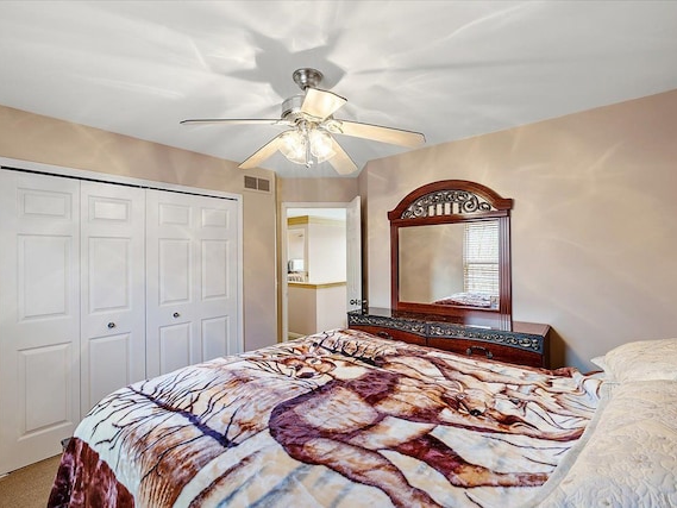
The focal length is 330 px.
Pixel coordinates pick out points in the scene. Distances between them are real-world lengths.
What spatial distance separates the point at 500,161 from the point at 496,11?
5.10ft

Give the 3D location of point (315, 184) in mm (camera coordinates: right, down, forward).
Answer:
(-275, -836, 4013)

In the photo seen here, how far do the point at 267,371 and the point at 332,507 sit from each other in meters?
0.83

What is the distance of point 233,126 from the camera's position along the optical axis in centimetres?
262

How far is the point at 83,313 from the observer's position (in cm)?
254

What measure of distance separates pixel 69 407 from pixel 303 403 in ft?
7.66

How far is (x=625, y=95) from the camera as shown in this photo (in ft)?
7.16

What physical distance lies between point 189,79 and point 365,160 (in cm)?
202

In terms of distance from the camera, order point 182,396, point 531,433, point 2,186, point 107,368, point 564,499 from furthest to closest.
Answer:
point 107,368
point 2,186
point 182,396
point 531,433
point 564,499

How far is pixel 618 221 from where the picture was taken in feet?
7.47

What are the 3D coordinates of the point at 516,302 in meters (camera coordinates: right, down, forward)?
(1.46, 0.40, 2.71)

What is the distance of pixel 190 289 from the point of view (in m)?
3.18

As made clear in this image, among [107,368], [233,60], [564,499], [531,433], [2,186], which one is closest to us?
[564,499]

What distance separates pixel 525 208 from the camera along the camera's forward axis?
2666 mm

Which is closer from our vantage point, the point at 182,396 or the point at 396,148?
the point at 182,396

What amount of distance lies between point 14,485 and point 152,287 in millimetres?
1489

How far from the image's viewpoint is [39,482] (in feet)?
6.95

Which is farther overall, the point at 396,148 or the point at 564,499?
the point at 396,148

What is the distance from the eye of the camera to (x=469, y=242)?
295 centimetres

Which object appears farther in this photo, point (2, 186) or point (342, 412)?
point (2, 186)

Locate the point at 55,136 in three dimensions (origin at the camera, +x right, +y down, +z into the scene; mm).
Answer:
(-2080, -864, 2430)

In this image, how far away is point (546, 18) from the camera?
4.76 ft

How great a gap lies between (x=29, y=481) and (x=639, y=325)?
4.12 m
